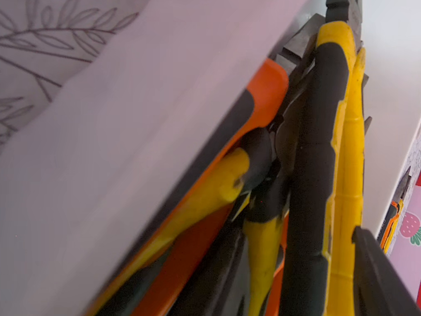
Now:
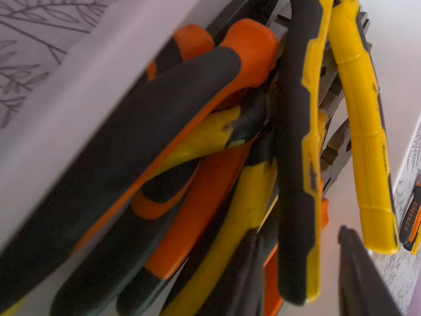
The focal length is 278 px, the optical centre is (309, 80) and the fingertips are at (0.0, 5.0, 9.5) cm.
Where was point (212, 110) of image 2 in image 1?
[221, 157]
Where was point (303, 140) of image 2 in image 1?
[327, 201]
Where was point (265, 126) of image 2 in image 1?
[270, 174]
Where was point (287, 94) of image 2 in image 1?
[311, 153]
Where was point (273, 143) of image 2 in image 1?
[281, 193]
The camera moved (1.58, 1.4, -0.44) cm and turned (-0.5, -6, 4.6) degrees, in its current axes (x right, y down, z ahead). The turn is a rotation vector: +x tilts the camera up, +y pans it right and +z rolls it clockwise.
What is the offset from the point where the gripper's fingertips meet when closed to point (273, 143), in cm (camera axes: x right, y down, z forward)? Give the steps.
In image 1: (281, 193)
Lens distortion: small
With the camera's turn undone = (281, 193) rotated by (0.5, 6, -4.6) degrees = (319, 191)
Shift in y = 191 - 143 = 48 px
Pixels from centre = 191 - 80 = 111 px
Depth = (focal length · move down - pixels from centre · move ahead) / shift = (278 · 1.4 - 111 · (-0.44)) / 48 = (389.2 - (-48.84)) / 48 = 438.04 / 48 = 9.1 cm
Right of the camera ≈ -1.2 cm
Down from the camera ≈ 1.9 cm
Offset = (right, down, depth) - fingertips = (-1.2, 1.9, 9.1) - (0.0, 5.0, 9.5) = (-1.2, -3.1, -0.4) cm
Would the fingertips close on that exact spot? no
